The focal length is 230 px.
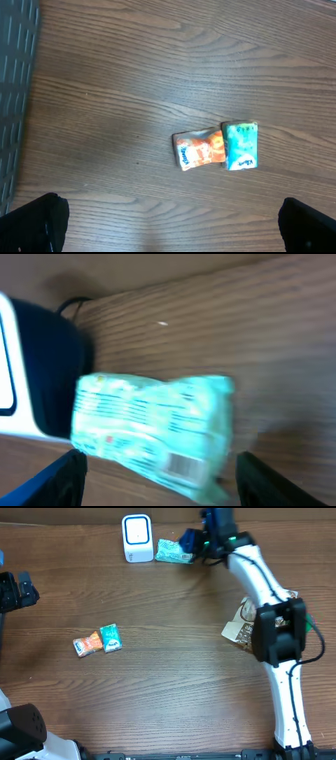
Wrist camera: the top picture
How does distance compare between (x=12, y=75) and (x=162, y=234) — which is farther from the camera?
(x=162, y=234)

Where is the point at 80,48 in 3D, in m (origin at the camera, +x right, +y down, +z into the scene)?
(-0.127, -0.112, 0.331)

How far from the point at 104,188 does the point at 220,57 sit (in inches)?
10.96

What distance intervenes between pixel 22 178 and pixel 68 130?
3.99 inches

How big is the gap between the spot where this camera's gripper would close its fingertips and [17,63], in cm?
25.6

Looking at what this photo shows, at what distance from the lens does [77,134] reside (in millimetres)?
346

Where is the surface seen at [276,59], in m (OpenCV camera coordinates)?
(0.179, -0.110, 0.372)

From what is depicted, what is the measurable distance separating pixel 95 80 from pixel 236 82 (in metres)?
0.220

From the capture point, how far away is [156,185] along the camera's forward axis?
14.61 inches

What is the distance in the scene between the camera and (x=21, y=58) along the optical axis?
268 mm

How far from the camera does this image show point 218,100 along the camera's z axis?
0.367 meters

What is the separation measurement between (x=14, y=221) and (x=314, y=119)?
0.449m

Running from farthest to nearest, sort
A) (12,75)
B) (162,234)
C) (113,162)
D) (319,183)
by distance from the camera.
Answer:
1. (319,183)
2. (162,234)
3. (113,162)
4. (12,75)

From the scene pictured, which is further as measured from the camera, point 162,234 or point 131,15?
point 162,234

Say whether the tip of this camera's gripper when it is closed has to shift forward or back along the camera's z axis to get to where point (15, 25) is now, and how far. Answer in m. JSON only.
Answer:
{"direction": "forward", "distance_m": 0.137}

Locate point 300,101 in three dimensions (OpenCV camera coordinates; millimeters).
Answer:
(228, -42, 387)

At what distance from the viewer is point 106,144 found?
353mm

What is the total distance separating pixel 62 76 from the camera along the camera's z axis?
33.3cm

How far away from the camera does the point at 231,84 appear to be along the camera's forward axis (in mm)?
367

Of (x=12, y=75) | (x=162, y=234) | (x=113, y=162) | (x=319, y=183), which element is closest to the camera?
(x=12, y=75)

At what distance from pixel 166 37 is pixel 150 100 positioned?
0.098 m

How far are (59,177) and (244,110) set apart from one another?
31.3 cm

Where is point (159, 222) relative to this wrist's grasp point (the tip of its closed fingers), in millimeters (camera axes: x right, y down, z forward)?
(-14, 127, 285)

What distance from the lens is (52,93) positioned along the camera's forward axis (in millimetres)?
334

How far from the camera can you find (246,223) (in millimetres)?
402

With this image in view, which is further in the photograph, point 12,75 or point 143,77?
point 143,77

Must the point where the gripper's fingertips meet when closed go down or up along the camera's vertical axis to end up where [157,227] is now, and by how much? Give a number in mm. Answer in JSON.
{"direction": "down", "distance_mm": 137}
